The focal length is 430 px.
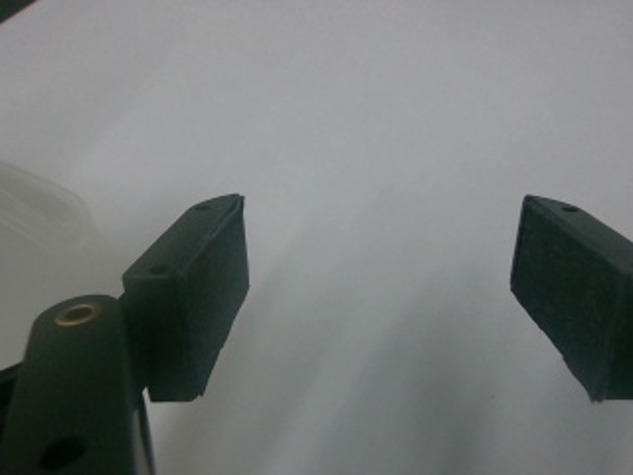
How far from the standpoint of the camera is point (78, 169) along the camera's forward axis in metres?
0.231

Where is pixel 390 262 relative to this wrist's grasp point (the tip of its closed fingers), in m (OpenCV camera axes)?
(0.013, 0.013, 0.046)

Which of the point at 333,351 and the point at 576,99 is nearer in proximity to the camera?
the point at 333,351

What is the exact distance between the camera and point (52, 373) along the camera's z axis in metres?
0.064

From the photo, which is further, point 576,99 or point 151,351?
point 576,99

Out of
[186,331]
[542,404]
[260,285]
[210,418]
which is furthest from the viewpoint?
[260,285]

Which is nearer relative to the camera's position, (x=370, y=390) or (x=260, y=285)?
(x=370, y=390)

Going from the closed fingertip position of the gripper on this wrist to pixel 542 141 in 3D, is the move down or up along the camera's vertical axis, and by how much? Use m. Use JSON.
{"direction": "up", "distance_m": 0.035}

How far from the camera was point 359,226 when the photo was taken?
16.6 centimetres

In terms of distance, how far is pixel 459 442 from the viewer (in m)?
0.116

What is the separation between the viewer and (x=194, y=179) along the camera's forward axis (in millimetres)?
205

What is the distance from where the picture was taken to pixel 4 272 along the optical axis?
0.200m

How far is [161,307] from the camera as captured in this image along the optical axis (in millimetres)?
77

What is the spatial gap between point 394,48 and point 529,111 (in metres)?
0.084

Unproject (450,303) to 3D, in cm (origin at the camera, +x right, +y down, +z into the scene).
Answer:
(4.4, 2.2, 13.9)

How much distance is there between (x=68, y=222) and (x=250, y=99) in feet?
0.347

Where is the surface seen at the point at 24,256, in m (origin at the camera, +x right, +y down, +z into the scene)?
(-0.130, 0.008, 0.203)

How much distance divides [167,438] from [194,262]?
8.5cm

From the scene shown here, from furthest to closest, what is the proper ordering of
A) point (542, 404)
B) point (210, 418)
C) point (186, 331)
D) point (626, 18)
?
1. point (626, 18)
2. point (210, 418)
3. point (542, 404)
4. point (186, 331)

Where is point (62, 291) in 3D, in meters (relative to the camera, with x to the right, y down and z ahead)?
(-0.104, 0.022, 0.185)

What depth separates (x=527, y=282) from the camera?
98 millimetres

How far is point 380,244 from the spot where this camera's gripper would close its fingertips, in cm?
5.3

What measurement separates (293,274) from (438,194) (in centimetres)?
6.4

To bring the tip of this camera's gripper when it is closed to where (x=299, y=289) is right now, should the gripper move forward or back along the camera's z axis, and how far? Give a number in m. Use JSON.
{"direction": "forward", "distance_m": 0.050}

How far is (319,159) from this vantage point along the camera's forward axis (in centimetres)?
19.3

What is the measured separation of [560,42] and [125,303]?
221 mm

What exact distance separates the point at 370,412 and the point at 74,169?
7.74 inches
